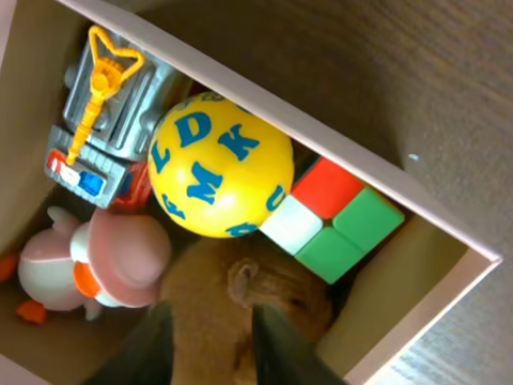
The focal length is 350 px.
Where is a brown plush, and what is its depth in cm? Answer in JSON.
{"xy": [230, 274], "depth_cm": 17.4}
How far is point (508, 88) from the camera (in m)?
0.178
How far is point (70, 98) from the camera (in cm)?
15.1
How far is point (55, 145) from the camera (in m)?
0.163
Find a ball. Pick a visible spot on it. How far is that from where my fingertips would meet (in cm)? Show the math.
Where the fingertips would meet: pixel (215, 318), depth ≈ 9.5 cm
Ball: pixel (220, 154), depth ≈ 12.7 cm
Ahead = object depth - fingertip depth = 12.7 - 9.5 = 3.2 cm
Right of the fingertips ≈ 0.2 cm
Down from the fingertips ≈ -4.8 cm
Total distance = sqrt(ahead^2 + right^2 + down^2) = sqrt(3.2^2 + 0.2^2 + (-4.8)^2) = 5.8 cm
